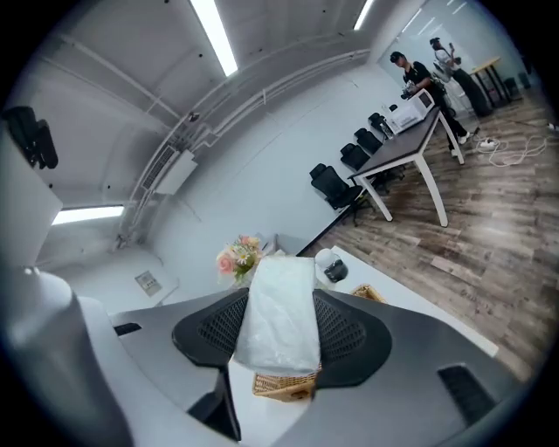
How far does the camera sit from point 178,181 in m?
2.05

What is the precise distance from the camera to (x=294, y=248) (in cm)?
256.9

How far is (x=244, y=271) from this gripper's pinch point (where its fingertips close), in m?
0.27

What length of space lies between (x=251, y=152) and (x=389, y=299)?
273.7 centimetres

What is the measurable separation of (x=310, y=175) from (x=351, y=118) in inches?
69.96

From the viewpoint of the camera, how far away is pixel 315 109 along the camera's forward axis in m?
2.21

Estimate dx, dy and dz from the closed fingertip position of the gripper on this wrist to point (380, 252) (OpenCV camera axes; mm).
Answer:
(1035, 227, 1041)

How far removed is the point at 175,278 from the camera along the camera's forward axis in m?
2.61

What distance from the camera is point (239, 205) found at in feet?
8.01

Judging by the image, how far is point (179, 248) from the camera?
8.297 feet

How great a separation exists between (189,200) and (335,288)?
9.752 feet

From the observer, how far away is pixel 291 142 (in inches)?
90.73

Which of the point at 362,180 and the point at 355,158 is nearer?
the point at 362,180

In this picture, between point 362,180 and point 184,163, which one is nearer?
point 362,180

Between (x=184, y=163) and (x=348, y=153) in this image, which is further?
(x=348, y=153)

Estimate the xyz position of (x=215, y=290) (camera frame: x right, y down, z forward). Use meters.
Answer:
(-1.468, 1.474, 2.646)

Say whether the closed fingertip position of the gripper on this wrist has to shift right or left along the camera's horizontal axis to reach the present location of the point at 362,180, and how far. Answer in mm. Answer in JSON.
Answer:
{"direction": "right", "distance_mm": 904}

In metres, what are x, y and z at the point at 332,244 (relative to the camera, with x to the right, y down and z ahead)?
(0.833, 0.310, 2.006)

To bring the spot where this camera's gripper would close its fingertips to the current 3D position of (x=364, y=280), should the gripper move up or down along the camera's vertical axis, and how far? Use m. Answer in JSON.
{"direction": "down", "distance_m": 0.101}

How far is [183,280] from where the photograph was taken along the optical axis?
2.62 meters

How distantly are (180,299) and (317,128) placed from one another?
4.79 metres

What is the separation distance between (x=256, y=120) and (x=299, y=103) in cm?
100.5

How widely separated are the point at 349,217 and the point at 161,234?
13.384 feet

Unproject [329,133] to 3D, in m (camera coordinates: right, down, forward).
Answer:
(1.016, -1.890, 2.279)

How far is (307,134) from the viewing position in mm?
2285

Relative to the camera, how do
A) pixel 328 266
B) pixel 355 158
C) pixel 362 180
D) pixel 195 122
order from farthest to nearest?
pixel 355 158
pixel 195 122
pixel 362 180
pixel 328 266

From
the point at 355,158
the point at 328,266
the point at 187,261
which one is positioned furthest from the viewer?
the point at 187,261
